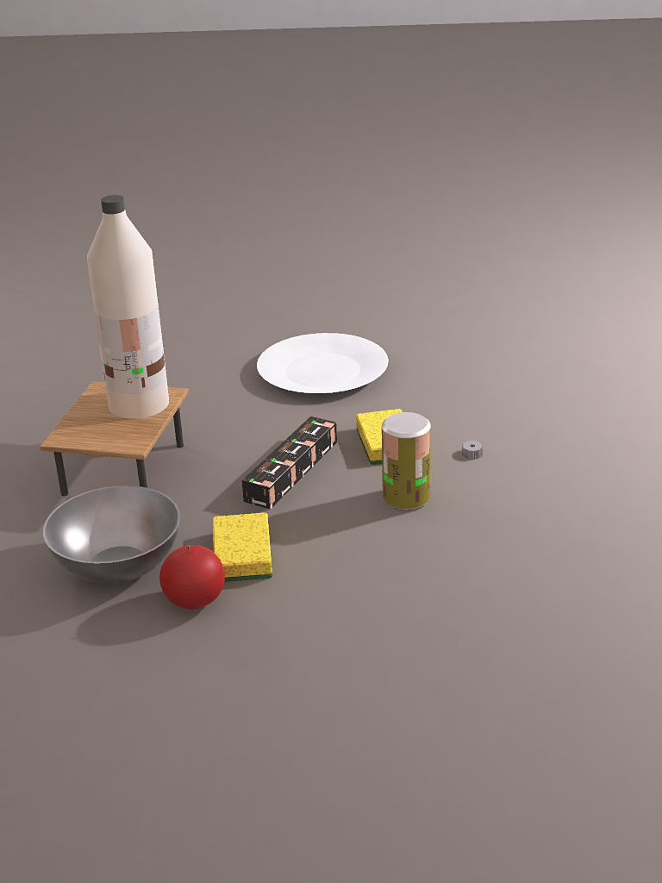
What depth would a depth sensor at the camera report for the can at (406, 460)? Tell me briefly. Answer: The estimated depth of the can at (406, 460) from the camera is 1.66 m.
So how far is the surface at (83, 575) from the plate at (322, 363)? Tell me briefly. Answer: Measured in 3D, the distance from the surface at (83, 575) to the plate at (322, 363) is 0.69 m.
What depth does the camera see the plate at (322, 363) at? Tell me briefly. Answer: The camera sees the plate at (322, 363) at a depth of 2.09 m.
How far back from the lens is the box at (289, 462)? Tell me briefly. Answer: From where the picture was taken, the box at (289, 462) is about 1.76 m away.
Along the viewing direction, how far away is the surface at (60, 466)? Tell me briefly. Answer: Measured from the camera, the surface at (60, 466) is 1.75 m away.
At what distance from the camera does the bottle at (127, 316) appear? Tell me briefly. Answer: The camera is separated from the bottle at (127, 316) by 1.69 m.
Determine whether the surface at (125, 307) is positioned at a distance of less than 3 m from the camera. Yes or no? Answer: Yes
